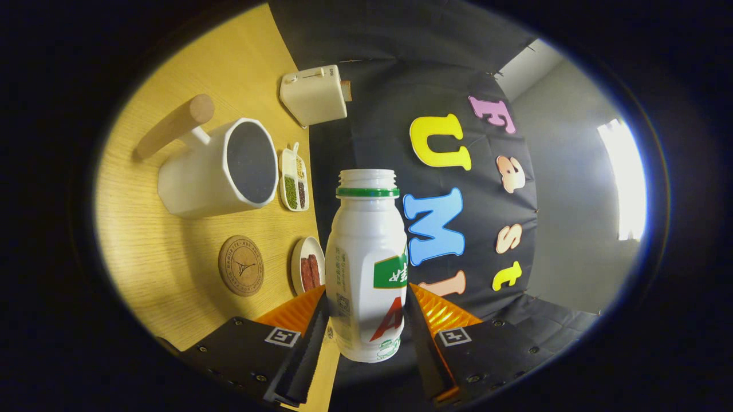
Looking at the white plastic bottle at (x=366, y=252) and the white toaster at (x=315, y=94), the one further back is the white toaster.
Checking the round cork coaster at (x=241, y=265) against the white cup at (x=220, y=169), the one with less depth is the white cup.
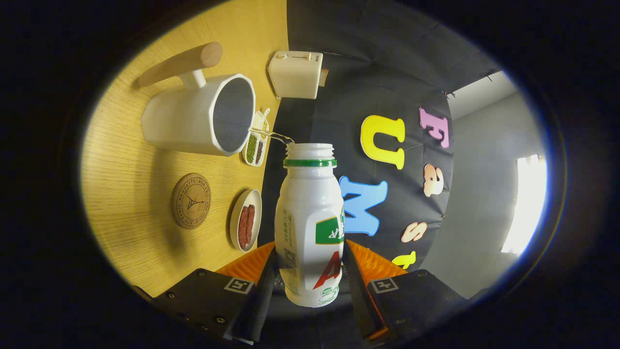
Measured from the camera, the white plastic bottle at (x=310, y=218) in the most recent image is 92 mm away.
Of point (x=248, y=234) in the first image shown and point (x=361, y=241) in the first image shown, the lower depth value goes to point (x=361, y=241) in the first image shown.
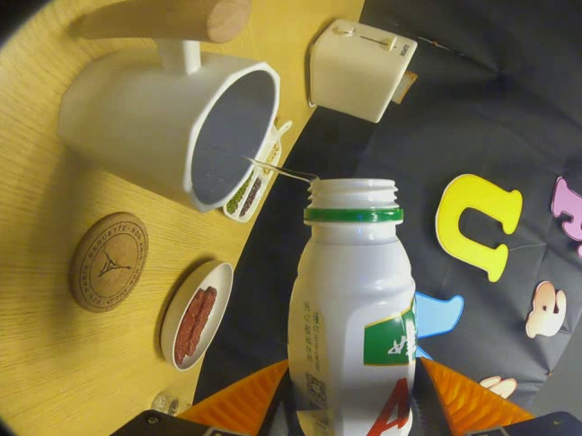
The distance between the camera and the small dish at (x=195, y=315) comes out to 348 mm.
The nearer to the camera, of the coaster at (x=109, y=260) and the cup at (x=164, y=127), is the cup.
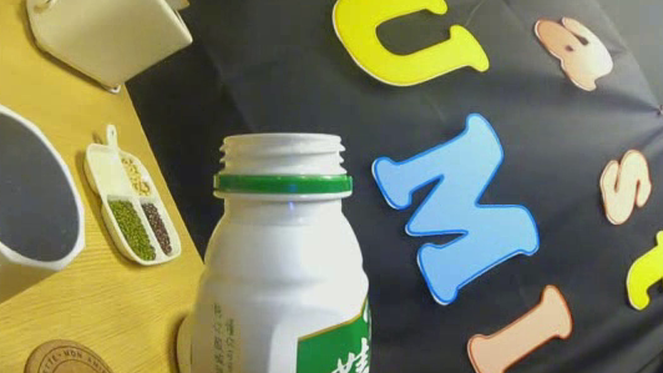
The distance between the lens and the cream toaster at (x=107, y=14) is 392 mm.
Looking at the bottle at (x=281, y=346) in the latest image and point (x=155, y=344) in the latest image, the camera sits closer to the bottle at (x=281, y=346) in the latest image.
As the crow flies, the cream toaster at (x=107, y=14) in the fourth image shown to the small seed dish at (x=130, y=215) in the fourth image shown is 279 mm.
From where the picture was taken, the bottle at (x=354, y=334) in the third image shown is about 87 mm away.
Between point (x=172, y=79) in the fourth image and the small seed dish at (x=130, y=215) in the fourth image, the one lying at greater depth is point (x=172, y=79) in the fourth image.
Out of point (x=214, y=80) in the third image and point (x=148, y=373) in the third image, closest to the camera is point (x=214, y=80) in the third image.
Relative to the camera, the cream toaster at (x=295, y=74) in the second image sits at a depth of 363 mm.
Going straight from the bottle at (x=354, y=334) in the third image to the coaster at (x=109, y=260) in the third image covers 193 mm.
